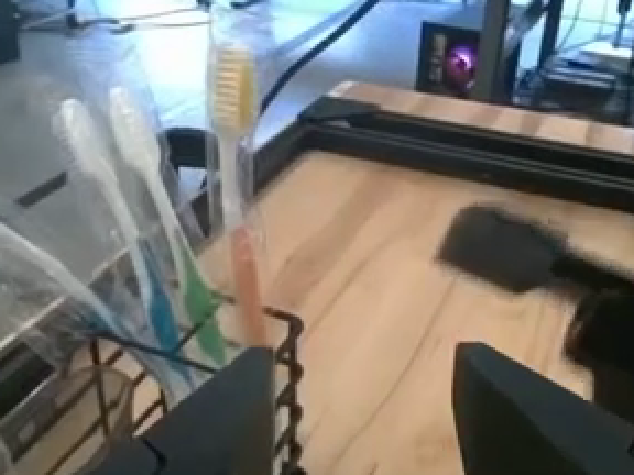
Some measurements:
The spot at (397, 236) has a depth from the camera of 0.528 metres.
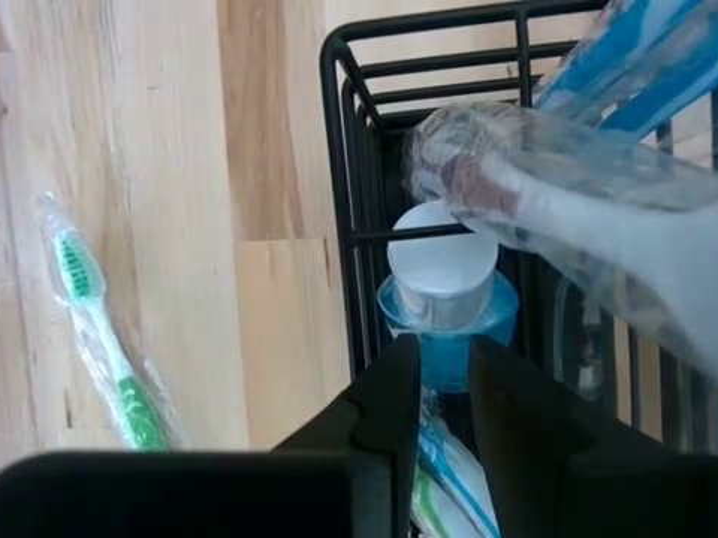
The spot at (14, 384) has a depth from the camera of 0.225 metres.
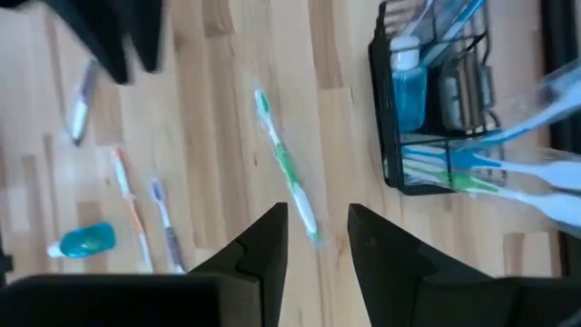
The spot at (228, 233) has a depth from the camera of 0.367 metres.
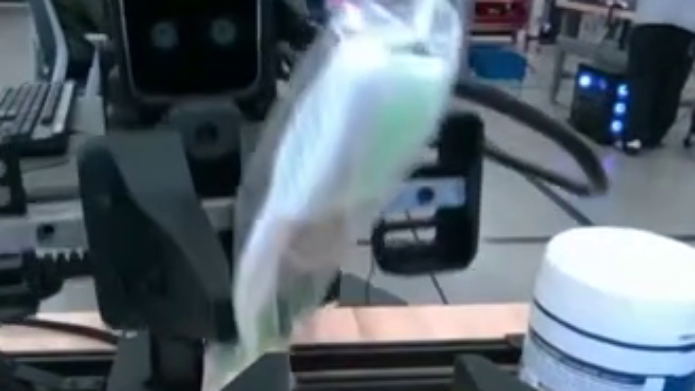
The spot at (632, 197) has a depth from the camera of 3.877 metres.
